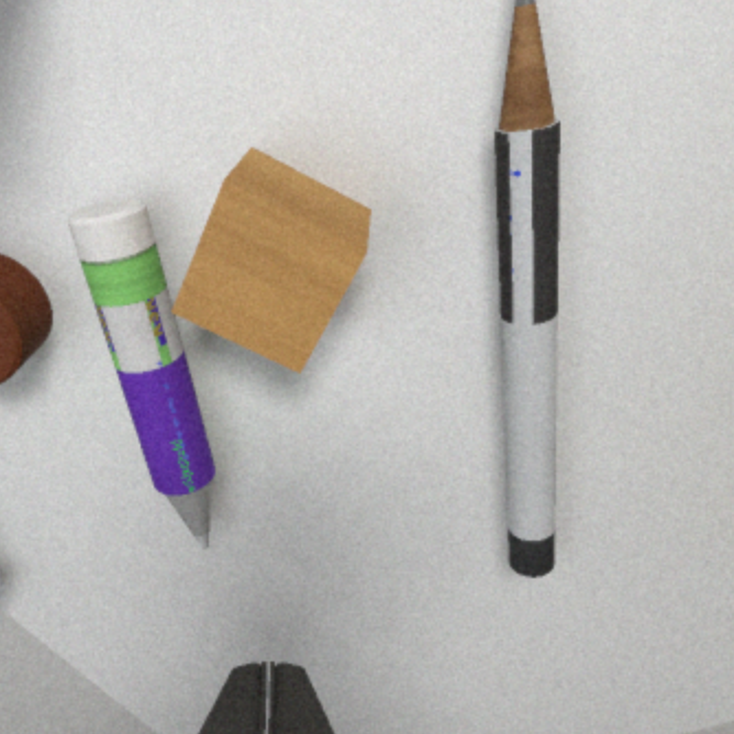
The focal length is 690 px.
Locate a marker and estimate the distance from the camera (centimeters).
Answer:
[148,352], 16.1 centimeters

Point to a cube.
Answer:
(273,260)

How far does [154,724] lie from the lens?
25.7cm

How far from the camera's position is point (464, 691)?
0.239 meters

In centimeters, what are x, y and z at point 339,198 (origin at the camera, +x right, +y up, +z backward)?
(-0.7, 3.6, -15.6)

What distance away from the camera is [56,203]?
6.37 inches

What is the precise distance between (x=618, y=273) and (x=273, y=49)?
91 mm

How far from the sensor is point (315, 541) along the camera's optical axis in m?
0.209

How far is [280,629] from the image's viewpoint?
22.8cm

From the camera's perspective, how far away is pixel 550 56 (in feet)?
0.482

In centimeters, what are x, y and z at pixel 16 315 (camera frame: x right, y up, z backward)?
(-8.3, 1.2, -15.7)

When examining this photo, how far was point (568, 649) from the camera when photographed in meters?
0.227

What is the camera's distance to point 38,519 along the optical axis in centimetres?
20.9
